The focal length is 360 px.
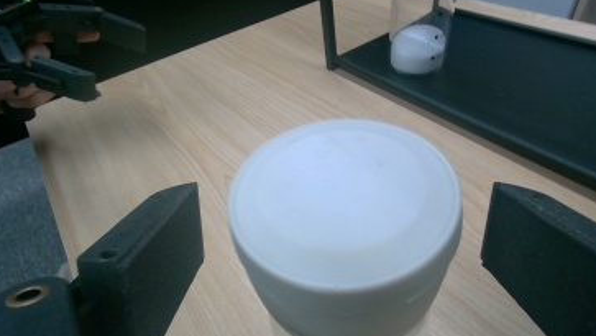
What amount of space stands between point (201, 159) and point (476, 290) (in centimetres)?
24.3

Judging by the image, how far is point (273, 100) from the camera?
394 millimetres

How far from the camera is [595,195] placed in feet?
0.812

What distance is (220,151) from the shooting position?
334mm

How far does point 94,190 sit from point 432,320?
28.2 cm

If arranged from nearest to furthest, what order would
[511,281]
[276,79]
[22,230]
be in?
[511,281] < [276,79] < [22,230]

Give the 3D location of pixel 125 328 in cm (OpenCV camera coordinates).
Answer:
(-3.1, 2.9, 6.4)

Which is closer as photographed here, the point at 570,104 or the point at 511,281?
the point at 511,281

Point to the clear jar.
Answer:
[419, 36]

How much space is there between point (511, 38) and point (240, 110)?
342 mm

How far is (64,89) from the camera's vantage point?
0.931ft

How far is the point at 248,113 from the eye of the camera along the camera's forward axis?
0.377 metres

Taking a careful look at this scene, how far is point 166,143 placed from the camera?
1.154 feet

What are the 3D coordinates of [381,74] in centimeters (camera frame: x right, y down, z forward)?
(9.3, -10.4, 39.6)

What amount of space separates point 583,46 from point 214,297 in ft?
1.532

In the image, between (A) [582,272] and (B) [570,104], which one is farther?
(B) [570,104]

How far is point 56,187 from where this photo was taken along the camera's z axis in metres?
0.325

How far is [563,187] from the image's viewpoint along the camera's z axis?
0.842 feet
